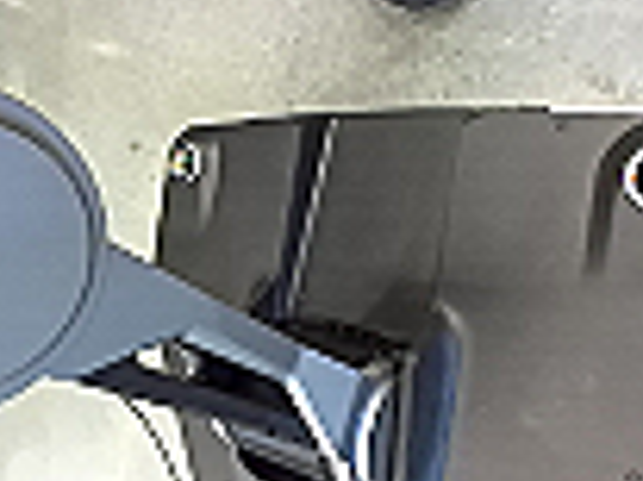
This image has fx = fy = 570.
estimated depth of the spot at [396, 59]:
85.1 cm.
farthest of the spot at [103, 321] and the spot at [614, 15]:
The spot at [614, 15].
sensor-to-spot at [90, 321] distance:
27.8 cm.
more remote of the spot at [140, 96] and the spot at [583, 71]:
The spot at [140, 96].
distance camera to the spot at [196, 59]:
111.7 cm.
